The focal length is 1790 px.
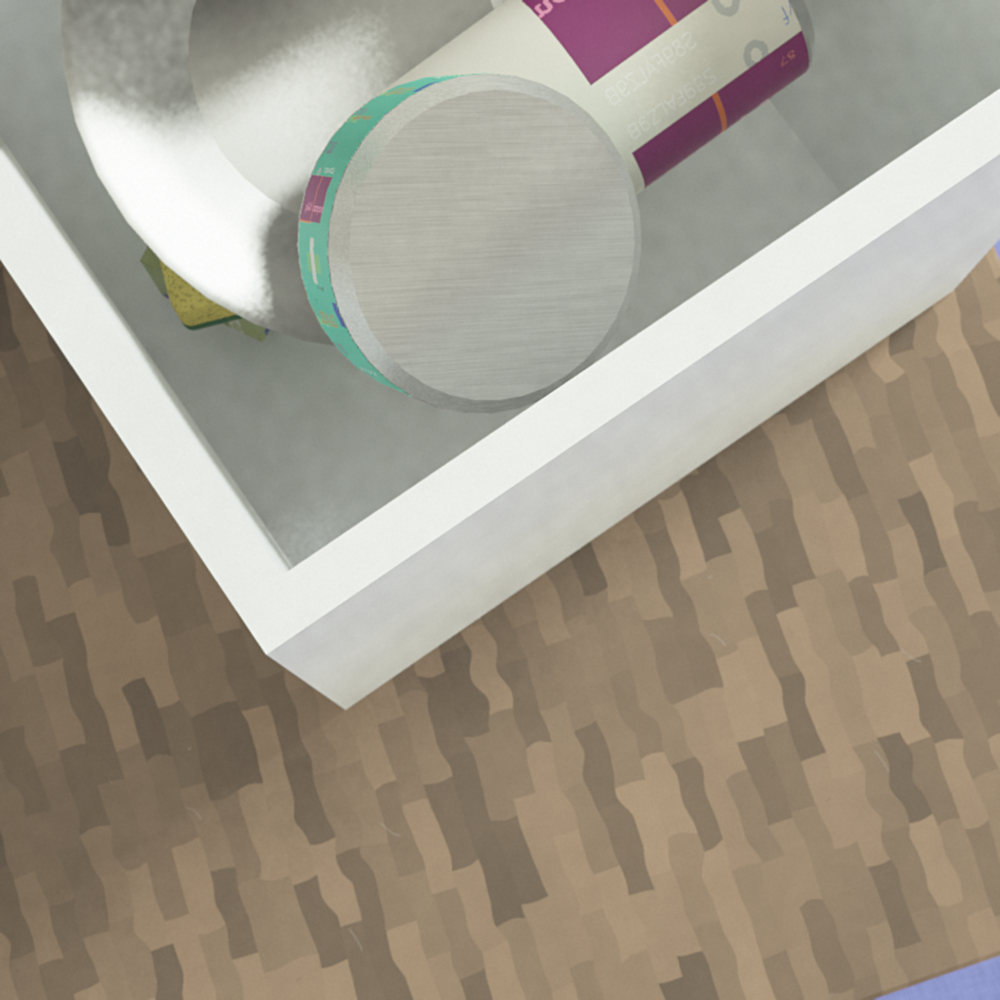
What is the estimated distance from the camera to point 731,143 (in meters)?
0.641

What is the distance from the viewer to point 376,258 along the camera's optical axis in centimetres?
43.5

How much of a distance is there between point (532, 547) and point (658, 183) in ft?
0.573

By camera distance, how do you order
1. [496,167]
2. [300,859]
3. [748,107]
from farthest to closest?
[300,859] > [748,107] > [496,167]

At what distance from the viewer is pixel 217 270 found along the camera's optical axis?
51.7cm

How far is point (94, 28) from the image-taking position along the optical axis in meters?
0.505

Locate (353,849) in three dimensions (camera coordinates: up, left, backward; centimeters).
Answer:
(-11.7, 4.9, -60.1)

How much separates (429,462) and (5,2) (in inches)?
9.05

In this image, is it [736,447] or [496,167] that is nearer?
[496,167]

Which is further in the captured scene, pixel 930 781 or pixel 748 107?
pixel 930 781

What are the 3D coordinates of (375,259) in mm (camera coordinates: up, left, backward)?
(59, 30, -435)

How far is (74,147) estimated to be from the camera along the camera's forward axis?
2.097 ft

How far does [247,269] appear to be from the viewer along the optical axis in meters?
0.522

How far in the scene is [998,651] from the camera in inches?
24.15

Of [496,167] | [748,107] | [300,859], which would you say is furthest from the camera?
[300,859]

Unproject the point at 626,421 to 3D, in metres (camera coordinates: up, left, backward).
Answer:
(0.018, -0.030, -0.420)

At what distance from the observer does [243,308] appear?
0.517 meters

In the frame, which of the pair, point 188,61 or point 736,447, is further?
point 736,447

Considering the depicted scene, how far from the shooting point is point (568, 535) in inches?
22.05

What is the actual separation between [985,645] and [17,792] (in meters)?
0.333

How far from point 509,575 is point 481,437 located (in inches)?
3.16

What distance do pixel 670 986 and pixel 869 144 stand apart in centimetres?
28.7

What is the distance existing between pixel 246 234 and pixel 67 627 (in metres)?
0.167
